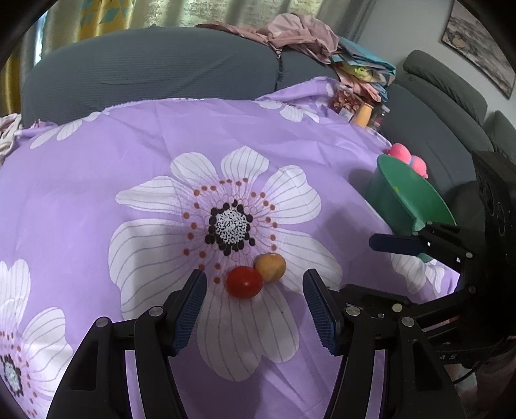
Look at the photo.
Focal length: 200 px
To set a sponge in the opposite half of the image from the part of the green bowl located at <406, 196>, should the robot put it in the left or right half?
Left.

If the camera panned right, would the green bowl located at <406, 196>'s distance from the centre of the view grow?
No.

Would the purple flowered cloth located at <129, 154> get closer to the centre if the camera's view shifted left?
Yes.

